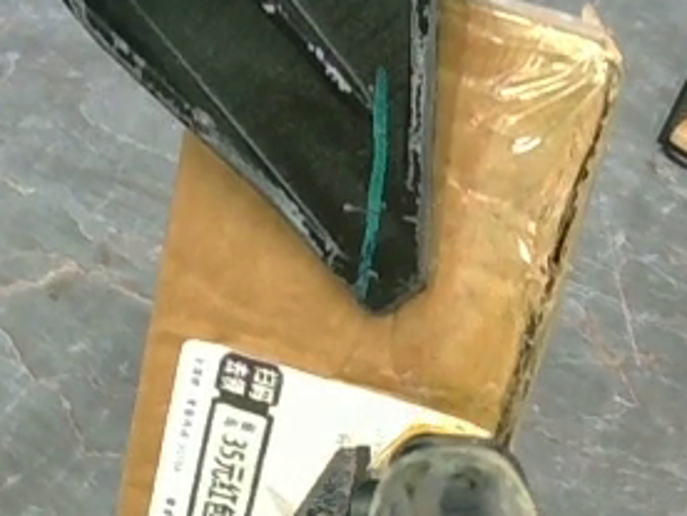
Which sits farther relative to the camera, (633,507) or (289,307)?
(633,507)

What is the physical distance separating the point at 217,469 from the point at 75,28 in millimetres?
401

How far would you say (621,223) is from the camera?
0.49 m

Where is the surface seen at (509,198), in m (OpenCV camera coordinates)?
(0.029, -0.010, 0.171)

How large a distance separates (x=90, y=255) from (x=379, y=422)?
0.900 feet

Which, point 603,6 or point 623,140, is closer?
point 623,140

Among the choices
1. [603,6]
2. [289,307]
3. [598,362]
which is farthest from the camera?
[603,6]

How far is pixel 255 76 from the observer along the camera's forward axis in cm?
16.7

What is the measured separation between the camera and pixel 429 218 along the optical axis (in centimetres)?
17.2

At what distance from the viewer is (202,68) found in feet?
0.55

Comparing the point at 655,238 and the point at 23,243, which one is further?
the point at 655,238

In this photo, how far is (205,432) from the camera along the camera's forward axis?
0.638ft

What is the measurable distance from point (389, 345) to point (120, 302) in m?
0.25

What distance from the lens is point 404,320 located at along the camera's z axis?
0.594ft

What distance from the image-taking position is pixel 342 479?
129 mm

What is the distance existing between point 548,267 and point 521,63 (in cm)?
3.6

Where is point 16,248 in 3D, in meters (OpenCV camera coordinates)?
(-0.139, -0.003, 0.431)

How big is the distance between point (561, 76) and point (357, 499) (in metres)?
0.08

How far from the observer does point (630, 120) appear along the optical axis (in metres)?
0.55

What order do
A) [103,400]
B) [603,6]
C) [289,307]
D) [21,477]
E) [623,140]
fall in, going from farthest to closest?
[603,6] → [623,140] → [103,400] → [21,477] → [289,307]

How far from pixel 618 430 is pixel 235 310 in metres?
0.26

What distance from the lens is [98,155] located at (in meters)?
0.48

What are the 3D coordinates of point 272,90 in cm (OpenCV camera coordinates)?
(-1.2, -2.8, 16.8)
